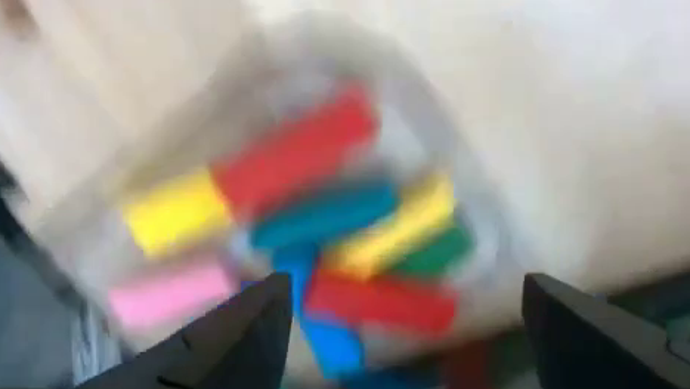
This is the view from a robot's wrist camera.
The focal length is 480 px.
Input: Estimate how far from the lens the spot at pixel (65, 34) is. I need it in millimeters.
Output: 231 millimeters, roughly.
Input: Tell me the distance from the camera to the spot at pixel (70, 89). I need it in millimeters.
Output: Around 242 millimeters.
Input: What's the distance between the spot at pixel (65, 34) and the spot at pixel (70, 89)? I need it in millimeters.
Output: My estimate is 26 millimeters.
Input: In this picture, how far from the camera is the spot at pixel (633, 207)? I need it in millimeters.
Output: That's 229 millimeters.
